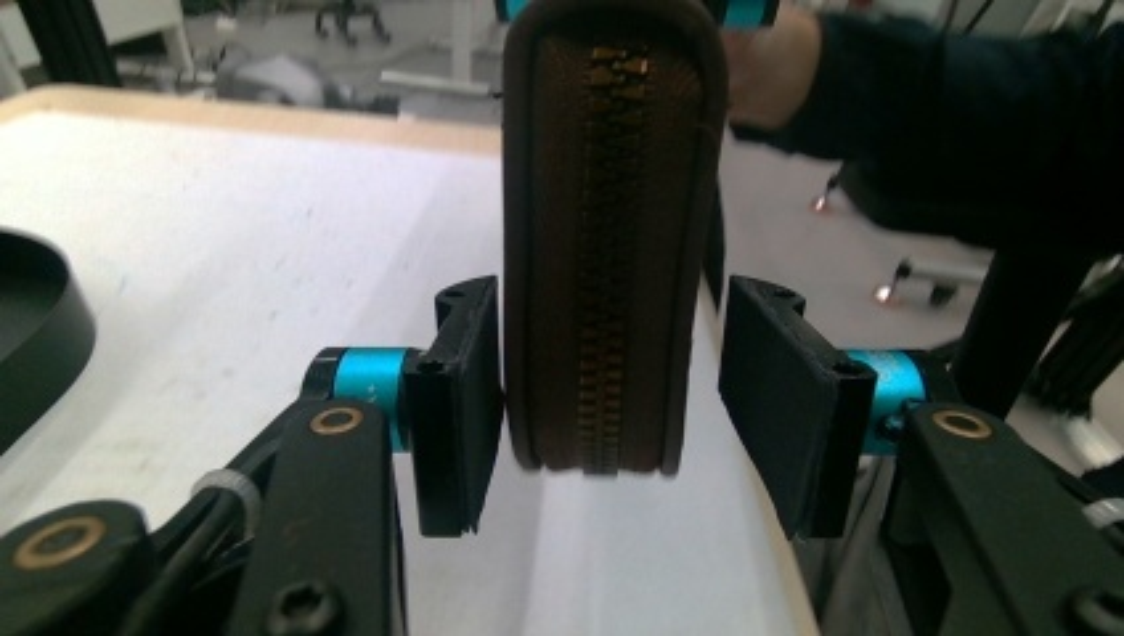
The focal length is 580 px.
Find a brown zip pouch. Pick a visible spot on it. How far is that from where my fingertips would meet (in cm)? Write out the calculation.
Where the fingertips would meet: pixel (611, 355), depth ≈ 11.4 cm
Brown zip pouch: pixel (613, 62), depth ≈ 7.7 cm
Forward = object depth − fingertip depth = 7.7 − 11.4 = -3.7 cm
Right of the fingertips ≈ -0.3 cm
Down from the fingertips ≈ -4.2 cm
Total distance = √(forward² + right² + down²) = √((-3.7)² + (-0.3)² + (-4.2)²) = 5.6 cm
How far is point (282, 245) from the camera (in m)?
0.333
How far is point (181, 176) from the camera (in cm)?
38.6
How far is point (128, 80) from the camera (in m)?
2.069
